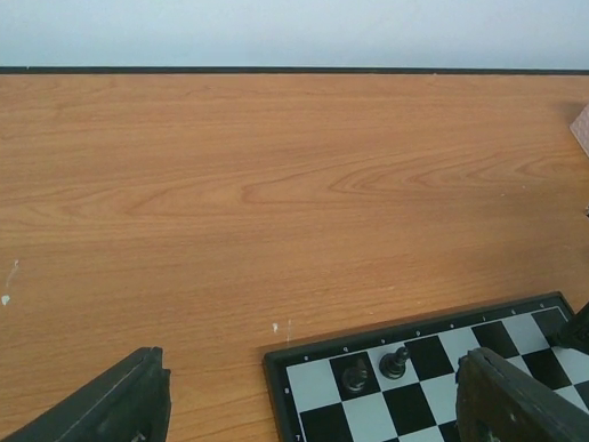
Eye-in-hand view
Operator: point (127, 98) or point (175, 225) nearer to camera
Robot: Point (175, 225) sits closer.
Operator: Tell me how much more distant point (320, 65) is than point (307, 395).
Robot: 12.4 inches farther.
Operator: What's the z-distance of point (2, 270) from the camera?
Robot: Approximately 14.1 inches.
